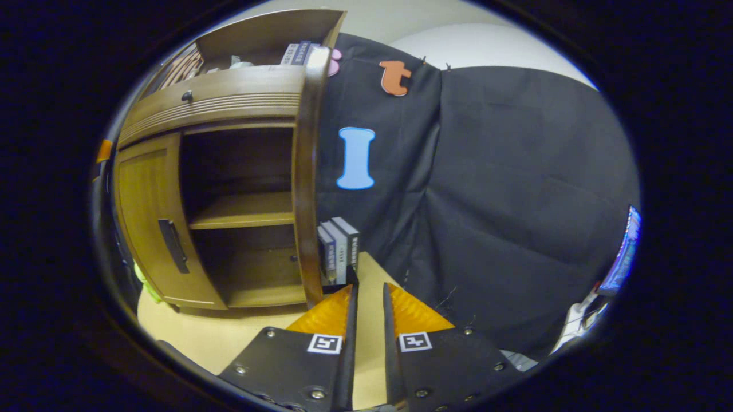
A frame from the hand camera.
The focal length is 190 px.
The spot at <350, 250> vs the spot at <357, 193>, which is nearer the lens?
the spot at <350, 250>
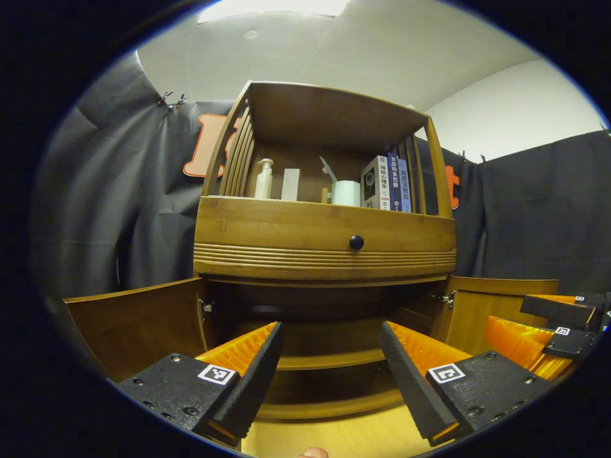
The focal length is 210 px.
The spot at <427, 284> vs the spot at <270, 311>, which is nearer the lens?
the spot at <427, 284>
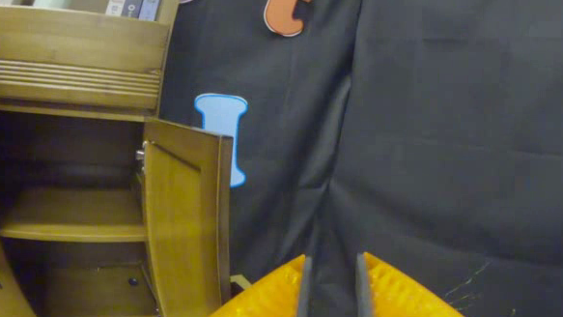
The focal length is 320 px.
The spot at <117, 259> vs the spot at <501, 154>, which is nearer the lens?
the spot at <501, 154>
